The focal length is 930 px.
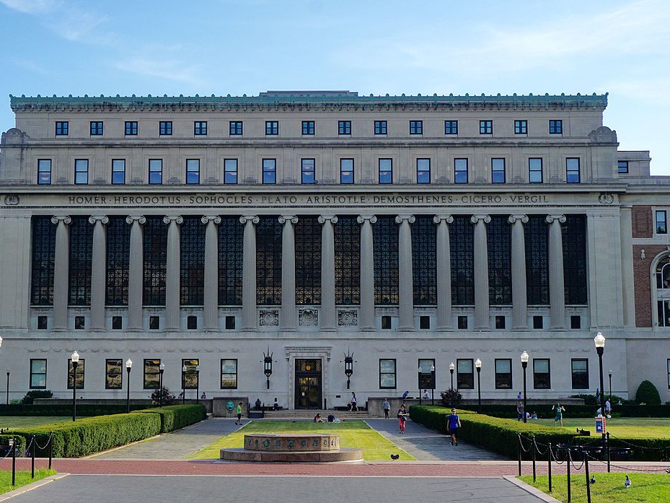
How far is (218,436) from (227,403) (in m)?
20.9

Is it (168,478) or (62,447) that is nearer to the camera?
(168,478)

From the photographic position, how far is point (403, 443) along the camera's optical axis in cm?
4749

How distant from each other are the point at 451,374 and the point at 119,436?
35207 mm

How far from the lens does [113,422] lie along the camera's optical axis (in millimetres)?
43822

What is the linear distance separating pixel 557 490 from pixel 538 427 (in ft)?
39.7

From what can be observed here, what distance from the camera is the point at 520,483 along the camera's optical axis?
2928 centimetres

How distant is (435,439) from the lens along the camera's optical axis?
5051 centimetres

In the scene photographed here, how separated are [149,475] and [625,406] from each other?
49.5 meters

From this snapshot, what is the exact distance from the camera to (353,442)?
47.6 meters

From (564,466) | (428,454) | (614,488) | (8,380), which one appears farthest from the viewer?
(8,380)

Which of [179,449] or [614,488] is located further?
[179,449]

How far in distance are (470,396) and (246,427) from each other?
26052 mm

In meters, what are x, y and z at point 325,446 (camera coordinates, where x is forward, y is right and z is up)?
(36.60, -0.37, -7.65)

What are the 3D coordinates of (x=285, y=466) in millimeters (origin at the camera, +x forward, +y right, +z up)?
(34338, -1811, -7928)

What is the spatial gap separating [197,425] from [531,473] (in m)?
36.1

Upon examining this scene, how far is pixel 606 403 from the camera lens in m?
66.6

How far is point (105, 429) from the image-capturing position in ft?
137

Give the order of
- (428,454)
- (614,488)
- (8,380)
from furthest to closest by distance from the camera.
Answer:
(8,380) > (428,454) > (614,488)

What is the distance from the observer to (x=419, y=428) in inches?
2374

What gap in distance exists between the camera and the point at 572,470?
32488mm

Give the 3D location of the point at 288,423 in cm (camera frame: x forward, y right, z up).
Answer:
(6543, -325, -1207)

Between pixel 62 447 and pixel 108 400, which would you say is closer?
pixel 62 447
